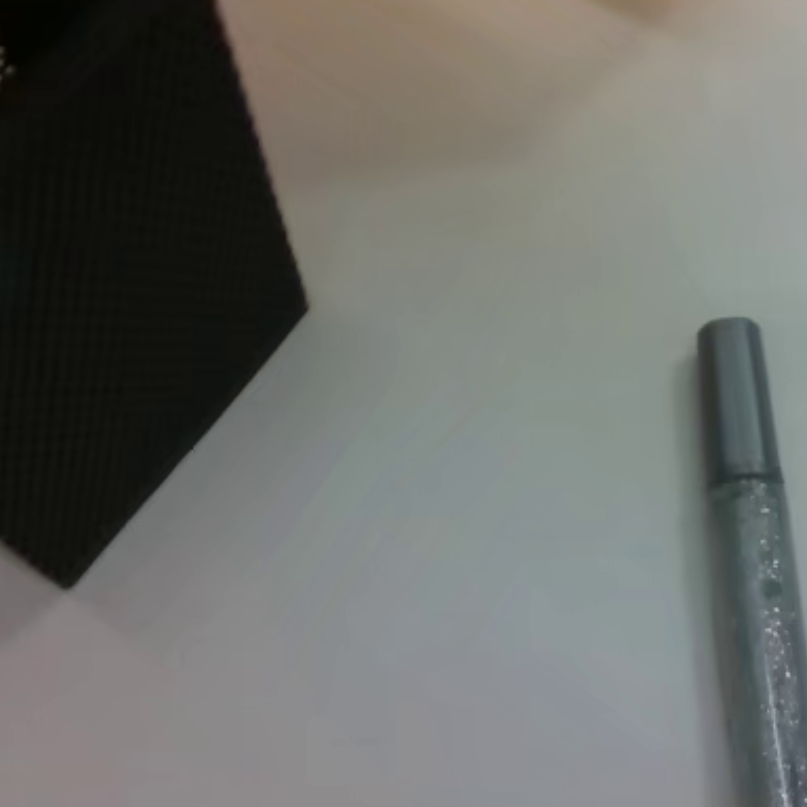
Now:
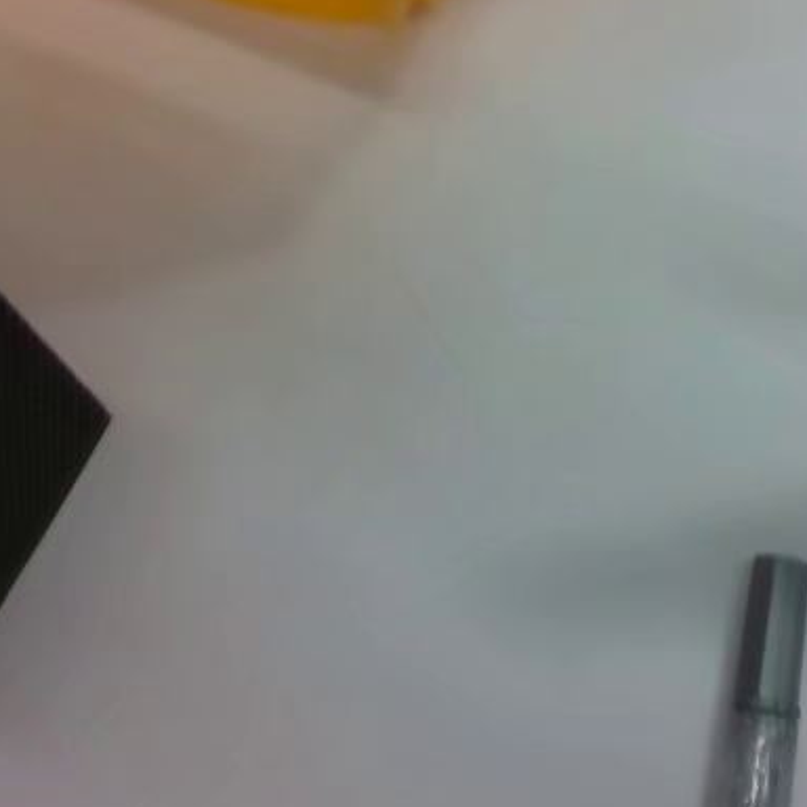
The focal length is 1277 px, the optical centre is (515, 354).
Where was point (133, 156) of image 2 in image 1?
[370, 51]
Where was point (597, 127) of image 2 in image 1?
out of view
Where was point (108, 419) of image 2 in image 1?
[305, 308]
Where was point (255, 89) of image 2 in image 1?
[507, 3]
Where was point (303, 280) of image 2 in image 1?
[534, 199]
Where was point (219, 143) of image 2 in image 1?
[462, 51]
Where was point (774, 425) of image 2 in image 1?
out of view
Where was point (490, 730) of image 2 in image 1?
[691, 726]
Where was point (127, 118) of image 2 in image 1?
[369, 14]
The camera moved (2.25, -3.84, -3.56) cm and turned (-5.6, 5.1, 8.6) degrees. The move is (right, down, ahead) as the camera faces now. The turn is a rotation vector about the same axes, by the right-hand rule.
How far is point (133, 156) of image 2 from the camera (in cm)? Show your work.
In image 1: (370, 51)
Lens distortion: small
With the camera's turn undone = (370, 51) rotated by (5.6, -5.1, -8.6) degrees = (192, -55)
Shift in y = -55 − 156 = -211 px
Pixels from centre = -55 − 354 = -409 px
Depth = (focal length × move down − pixels from centre × move ahead) / shift = (1277 × (-3.84) − (-409) × (-3.56)) / (-211) = (-4903.68 − 1456.04) / (-211) = -6359.72 / (-211) = 30.1 cm
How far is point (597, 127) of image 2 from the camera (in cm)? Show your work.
In image 1: out of view, so can't triangulate
Depth by eye ≈ 31.1 cm
